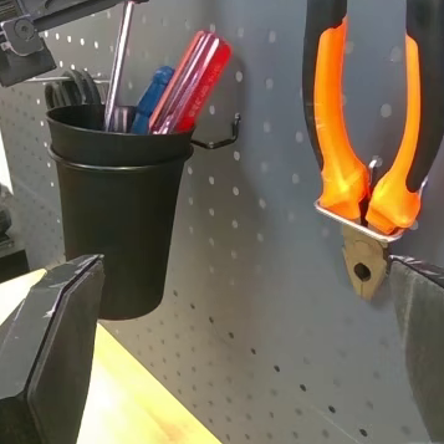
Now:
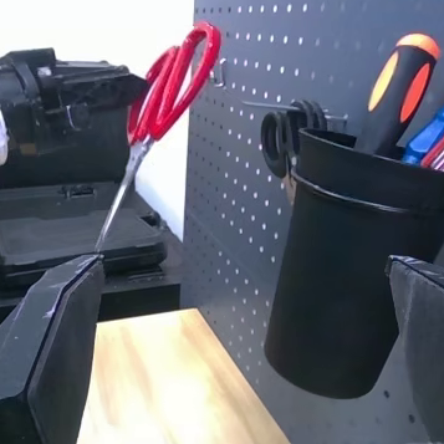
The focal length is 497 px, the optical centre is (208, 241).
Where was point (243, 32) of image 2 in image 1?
hidden
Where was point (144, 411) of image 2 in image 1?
hidden
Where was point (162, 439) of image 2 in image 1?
hidden
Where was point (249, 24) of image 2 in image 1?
out of view
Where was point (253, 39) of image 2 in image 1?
hidden
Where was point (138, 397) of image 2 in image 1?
out of view
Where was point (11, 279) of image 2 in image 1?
out of view
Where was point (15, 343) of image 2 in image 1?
on the gripper
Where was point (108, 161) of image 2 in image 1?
out of view
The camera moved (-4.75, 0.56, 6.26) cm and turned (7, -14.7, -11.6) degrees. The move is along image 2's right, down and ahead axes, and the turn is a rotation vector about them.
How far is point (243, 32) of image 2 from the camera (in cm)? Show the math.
Same point in image 1: hidden, so can't triangulate
Depth by eye ≈ 49.5 cm
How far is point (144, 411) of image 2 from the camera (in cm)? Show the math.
Same point in image 1: hidden, so can't triangulate
Depth by eye ≈ 50.2 cm
